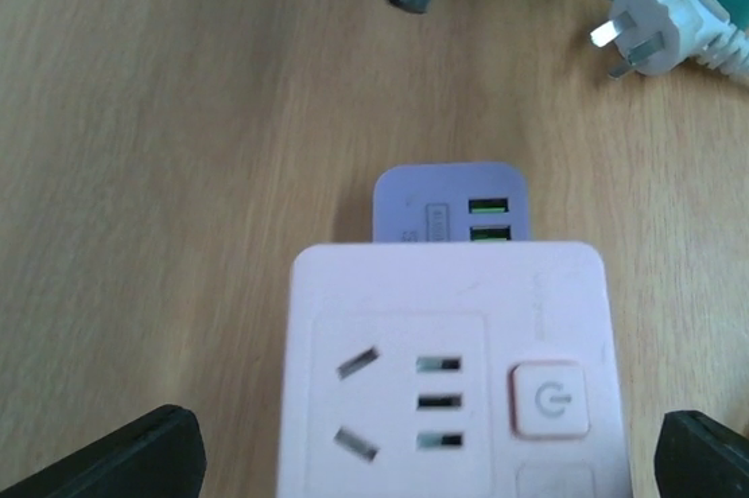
How does the white adapter at (453, 424) compare with the white plug at (666, 23) in distance from the camera? Answer farther or closer. -> closer
To get the white adapter at (453, 424) to the white plug at (666, 23), which way does it have to go in the frame: down or up? -> up
Horizontal position check: is the white adapter at (453, 424) right or left of the white plug at (666, 23) in the image? -> left
